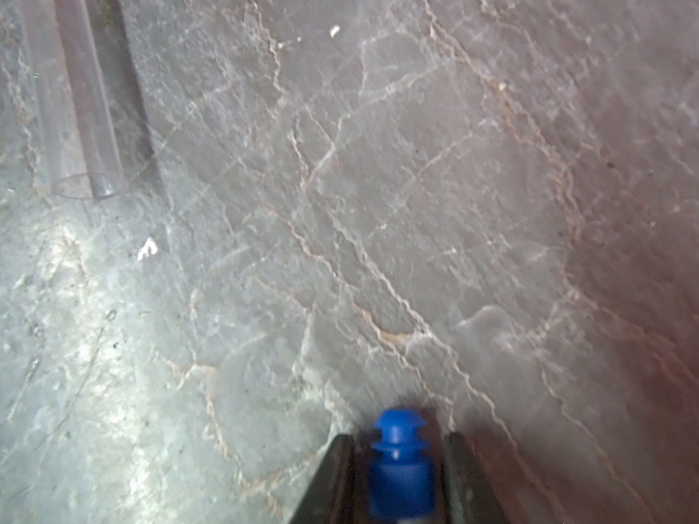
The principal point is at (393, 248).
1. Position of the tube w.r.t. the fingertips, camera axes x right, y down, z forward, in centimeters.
[-9.1, -9.1, 1.2]
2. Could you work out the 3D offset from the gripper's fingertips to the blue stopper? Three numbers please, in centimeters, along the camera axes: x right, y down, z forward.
[0.1, -0.3, -0.8]
